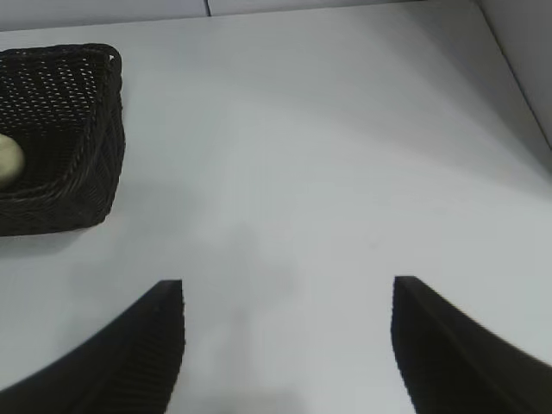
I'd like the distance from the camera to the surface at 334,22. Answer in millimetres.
646 mm
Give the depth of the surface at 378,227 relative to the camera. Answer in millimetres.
405 mm
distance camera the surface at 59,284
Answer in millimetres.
379 mm
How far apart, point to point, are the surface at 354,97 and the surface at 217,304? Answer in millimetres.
304 mm
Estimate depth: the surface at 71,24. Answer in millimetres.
666 mm
